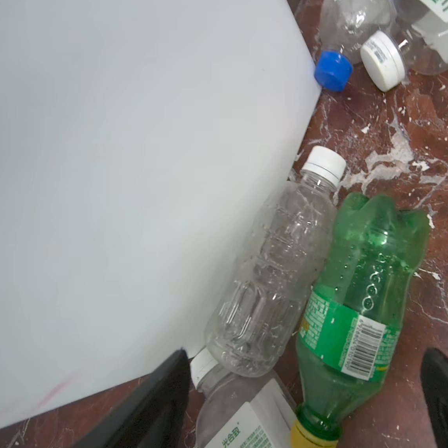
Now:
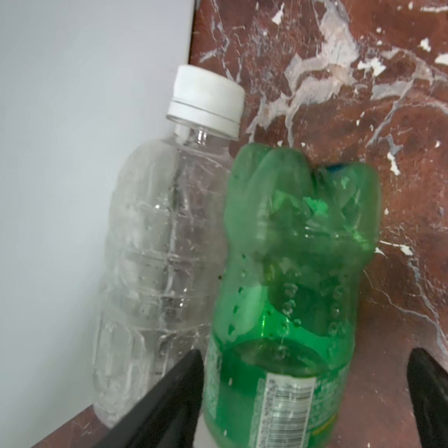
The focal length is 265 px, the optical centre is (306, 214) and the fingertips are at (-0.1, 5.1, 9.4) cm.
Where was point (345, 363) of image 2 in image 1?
[399, 328]
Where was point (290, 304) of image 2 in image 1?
[376, 278]
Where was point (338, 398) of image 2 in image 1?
[391, 353]
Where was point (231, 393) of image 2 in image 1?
[332, 328]
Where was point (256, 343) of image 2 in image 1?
[353, 298]
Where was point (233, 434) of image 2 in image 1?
[328, 357]
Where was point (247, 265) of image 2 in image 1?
[351, 254]
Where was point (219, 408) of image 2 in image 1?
[320, 340]
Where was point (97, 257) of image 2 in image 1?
[236, 244]
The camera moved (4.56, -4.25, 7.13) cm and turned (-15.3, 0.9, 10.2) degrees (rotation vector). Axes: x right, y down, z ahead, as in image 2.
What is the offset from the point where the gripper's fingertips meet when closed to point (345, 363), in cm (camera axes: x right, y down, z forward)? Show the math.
In image 1: (399, 328)
Lens distortion: small
Without the rotation = (399, 328) rotated by (15.3, -0.9, -10.2) degrees = (400, 235)
Disparity in y = 235 − 363 = -128 px
Pixels from centre = 235 − 214 = 21 px
Depth = (focal length × move down − pixels from centre × move ahead) ÷ disparity = (265 × (-4.25) − 21 × 7.13) ÷ (-128) = (-1126.25 − 149.73) ÷ (-128) = -1275.98 ÷ (-128) = 10.0 cm
Right of the camera ≈ 1.5 cm
Down from the camera ≈ 5.2 cm
Offset = (right, down, depth) − fingertips = (1.5, 5.2, 10.0) − (-0.1, 5.1, 9.4) = (1.6, 0.1, 0.6) cm
Would closing now pinch that exact spot? yes
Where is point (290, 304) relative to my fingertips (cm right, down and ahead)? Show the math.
In image 1: (376, 278)
Lens distortion: small
Without the rotation = (376, 278) rotated by (15.3, -0.9, -10.2) degrees = (374, 194)
Disparity in y = 194 − 304 = -110 px
Pixels from centre = 194 − 214 = -20 px
Depth = (focal length × move down − pixels from centre × move ahead) ÷ disparity = (265 × (-4.25) − (-20) × 7.13) ÷ (-110) = (-1126.25 − (-142.6)) ÷ (-110) = -983.65 ÷ (-110) = 8.9 cm
Right of the camera ≈ -0.5 cm
Down from the camera ≈ 2.8 cm
Offset = (right, down, depth) − fingertips = (-0.5, 2.8, 8.9) − (-0.1, 5.1, 9.4) = (-0.4, -2.3, -0.5) cm
Would closing now pinch that exact spot? no
